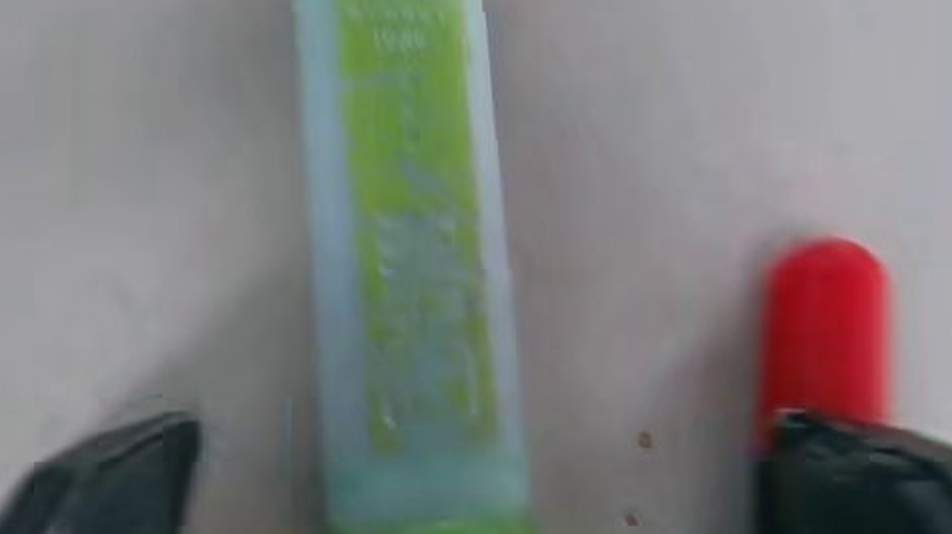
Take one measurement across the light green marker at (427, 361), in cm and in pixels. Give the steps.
True span ≈ 2.4 cm
Edge pixels: (318, 369), (515, 356)
Apparent span = √((515 − 318)² + (369 − 356)²) = 197 px
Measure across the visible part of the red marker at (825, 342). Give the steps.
True span ≈ 1.9 cm
Edge pixels: (760, 342), (890, 342)
Apparent span = 890 − 760 = 130 px
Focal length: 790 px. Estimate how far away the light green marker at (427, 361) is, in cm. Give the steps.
Depth = focal length × true span / apparent span = 790 × 2.4 / 197 = 9.6 cm
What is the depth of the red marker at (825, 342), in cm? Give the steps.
Depth = focal length × true span / apparent span = 790 × 1.9 / 130 = 11.5 cm
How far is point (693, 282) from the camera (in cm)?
11.4
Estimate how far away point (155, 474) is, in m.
0.080
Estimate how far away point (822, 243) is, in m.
0.118
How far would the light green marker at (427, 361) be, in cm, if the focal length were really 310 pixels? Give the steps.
Depth = focal length × true span / apparent span = 310 × 2.4 / 197 = 3.8 cm
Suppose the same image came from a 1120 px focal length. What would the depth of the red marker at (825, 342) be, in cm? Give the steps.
Depth = focal length × true span / apparent span = 1120 × 1.9 / 130 = 16.4 cm
